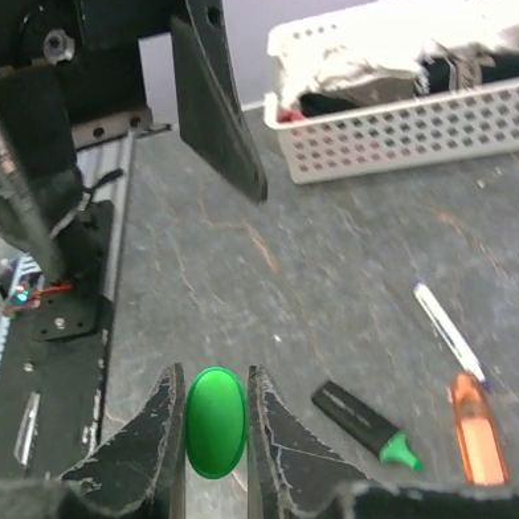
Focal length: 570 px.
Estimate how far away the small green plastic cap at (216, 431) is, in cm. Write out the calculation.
Actual span ≈ 2.6 cm
Edges: (216, 367), (216, 478)
Apparent span = 478 − 367 = 111 px
Distance = focal length × actual span / apparent span = 570 × 2.6 / 111 = 13.4 cm
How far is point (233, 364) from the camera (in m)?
0.503
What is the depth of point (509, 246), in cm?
50.1
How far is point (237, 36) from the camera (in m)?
0.747
